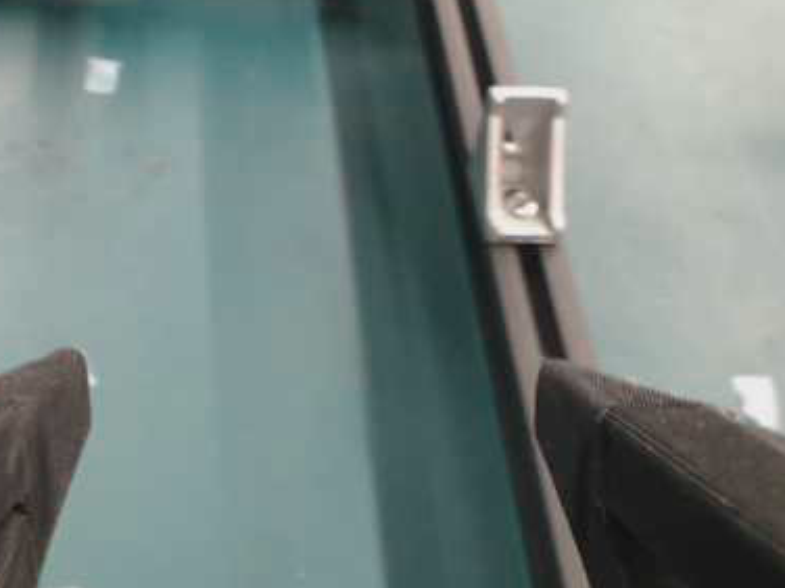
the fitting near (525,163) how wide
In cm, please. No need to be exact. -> 2 cm.
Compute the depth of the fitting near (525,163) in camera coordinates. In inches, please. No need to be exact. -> 13 in.
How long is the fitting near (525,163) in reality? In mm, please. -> 39 mm.
